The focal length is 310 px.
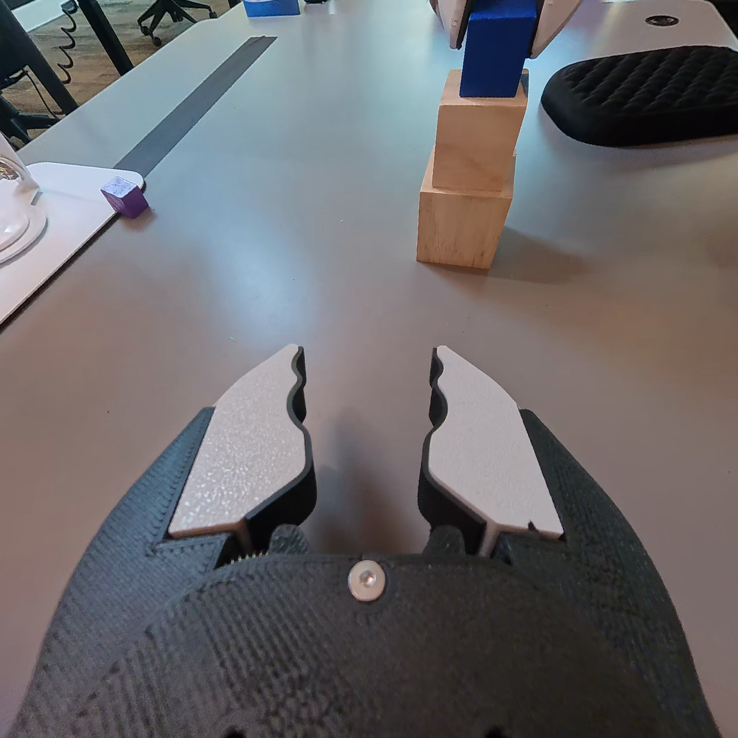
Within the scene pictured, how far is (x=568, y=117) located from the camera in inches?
10.76

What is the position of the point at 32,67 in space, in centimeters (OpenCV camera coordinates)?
(-48.9, -43.9, 45.1)

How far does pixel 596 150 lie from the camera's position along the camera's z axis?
26.6 cm

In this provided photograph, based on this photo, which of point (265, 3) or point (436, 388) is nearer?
point (436, 388)

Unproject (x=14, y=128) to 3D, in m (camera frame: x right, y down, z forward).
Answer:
(-1.883, -1.274, 1.644)

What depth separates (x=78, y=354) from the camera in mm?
204

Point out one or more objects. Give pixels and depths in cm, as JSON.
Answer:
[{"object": "grey table", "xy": [255, 279], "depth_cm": 22.5}, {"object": "wooden tower", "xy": [471, 188], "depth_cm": 17.3}]

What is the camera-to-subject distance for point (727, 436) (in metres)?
0.15

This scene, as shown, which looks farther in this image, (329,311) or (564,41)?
(564,41)

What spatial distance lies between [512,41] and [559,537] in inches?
7.05

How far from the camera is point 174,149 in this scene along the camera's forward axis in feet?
1.07

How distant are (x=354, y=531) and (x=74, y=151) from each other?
49.0 cm

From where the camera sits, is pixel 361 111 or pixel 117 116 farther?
pixel 117 116

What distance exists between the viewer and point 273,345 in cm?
19.6

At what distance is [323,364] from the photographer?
0.19 meters

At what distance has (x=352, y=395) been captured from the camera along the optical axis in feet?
0.57

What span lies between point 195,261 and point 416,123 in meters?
0.26

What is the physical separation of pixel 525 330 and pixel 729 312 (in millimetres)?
116
